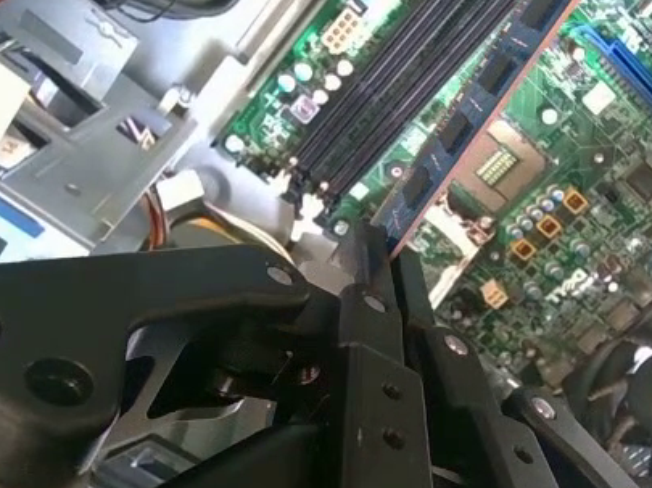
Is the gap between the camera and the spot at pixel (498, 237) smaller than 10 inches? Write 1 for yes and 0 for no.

0

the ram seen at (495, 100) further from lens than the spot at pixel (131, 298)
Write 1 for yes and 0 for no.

1

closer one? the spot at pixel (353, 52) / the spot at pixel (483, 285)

the spot at pixel (353, 52)

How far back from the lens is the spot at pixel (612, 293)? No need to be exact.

14 inches

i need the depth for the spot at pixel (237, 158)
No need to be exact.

13 inches

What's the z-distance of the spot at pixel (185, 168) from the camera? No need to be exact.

14 inches

